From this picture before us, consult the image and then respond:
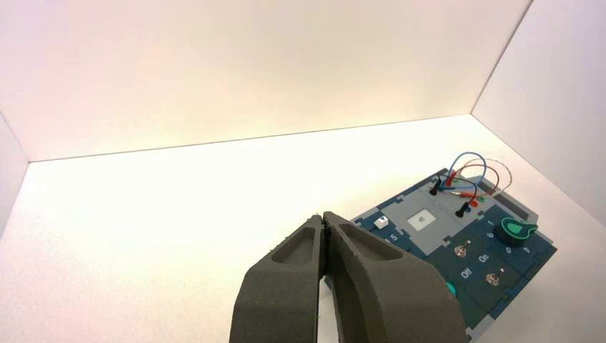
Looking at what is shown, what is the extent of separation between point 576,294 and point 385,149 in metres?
0.44

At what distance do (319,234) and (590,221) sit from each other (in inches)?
32.59

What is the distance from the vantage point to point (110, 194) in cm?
56.8

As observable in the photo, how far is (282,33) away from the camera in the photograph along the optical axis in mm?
587

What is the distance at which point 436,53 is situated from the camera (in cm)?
73.8

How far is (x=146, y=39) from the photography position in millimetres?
519

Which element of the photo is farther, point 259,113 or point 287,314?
point 259,113

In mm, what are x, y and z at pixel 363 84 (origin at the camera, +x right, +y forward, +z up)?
(144, 729, 211)

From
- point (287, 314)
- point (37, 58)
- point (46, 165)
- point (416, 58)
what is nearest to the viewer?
point (287, 314)

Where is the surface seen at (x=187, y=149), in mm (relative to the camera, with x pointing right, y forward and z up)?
(-252, 681, 54)

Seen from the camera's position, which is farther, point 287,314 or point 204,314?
point 204,314

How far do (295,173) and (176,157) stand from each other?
0.838ft

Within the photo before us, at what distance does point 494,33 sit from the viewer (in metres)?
0.75

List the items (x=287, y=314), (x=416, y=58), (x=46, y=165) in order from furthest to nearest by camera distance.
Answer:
(x=416, y=58)
(x=46, y=165)
(x=287, y=314)

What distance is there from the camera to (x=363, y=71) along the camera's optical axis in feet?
2.32

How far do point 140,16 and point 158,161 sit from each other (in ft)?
0.90

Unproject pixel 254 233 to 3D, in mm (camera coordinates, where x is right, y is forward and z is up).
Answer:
(-85, 544, -104)

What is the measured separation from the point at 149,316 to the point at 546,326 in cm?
59.9

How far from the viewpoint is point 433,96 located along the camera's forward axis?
833 mm

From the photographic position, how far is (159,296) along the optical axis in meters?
0.45

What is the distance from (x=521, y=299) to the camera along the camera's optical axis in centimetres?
50.8

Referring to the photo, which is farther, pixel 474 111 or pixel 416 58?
pixel 474 111

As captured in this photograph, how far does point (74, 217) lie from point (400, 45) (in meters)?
0.73
